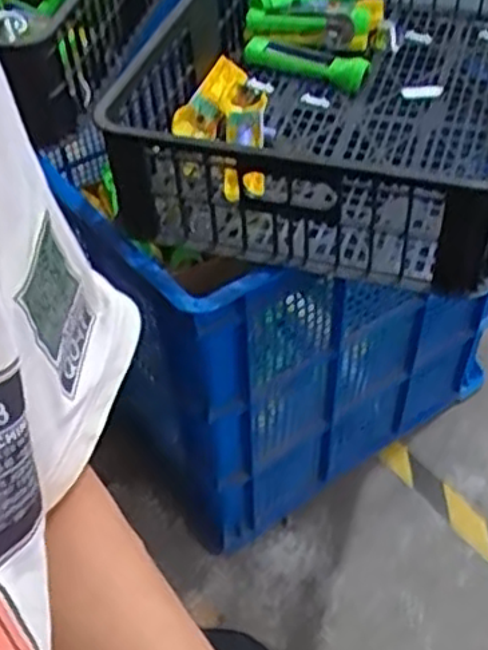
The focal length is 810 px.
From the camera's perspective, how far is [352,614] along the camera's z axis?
3.752 feet

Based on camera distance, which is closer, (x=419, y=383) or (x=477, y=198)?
(x=477, y=198)

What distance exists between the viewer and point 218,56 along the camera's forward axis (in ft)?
3.37

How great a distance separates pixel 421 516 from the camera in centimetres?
117.9

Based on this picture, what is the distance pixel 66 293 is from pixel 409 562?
925 millimetres

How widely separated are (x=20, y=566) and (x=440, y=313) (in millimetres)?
897

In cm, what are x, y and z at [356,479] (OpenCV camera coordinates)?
(17.3, 23.8, 123.2)

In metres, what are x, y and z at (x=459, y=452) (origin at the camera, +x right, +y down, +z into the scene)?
(0.343, 0.204, 1.275)

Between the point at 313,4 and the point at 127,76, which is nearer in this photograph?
the point at 127,76

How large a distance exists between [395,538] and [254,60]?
69.0 centimetres

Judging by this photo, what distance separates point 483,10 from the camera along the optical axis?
1079 millimetres

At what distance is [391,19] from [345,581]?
2.573ft

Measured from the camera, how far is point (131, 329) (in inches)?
15.68

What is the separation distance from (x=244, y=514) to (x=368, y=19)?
2.286 ft

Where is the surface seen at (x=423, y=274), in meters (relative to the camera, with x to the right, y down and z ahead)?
(0.177, -0.049, 0.803)

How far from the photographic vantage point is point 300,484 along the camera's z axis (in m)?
1.18

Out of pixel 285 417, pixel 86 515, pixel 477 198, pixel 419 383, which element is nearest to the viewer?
pixel 86 515

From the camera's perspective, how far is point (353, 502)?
47.54 inches

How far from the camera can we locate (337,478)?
1.23 metres

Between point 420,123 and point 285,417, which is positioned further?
point 285,417

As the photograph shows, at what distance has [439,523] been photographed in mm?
1175

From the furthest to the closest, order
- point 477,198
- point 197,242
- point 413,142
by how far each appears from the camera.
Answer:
point 413,142
point 197,242
point 477,198

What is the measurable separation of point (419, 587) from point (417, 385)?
11.54 inches
